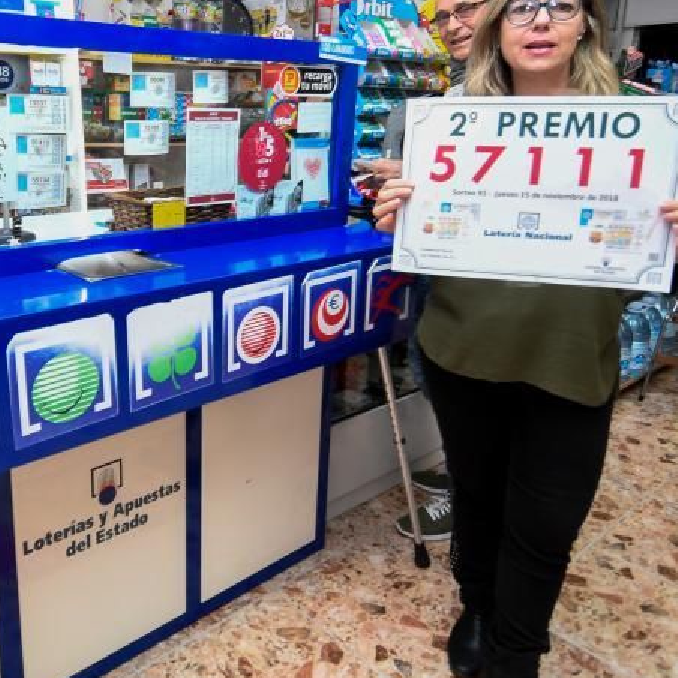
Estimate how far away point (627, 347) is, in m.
4.125
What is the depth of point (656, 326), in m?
4.133
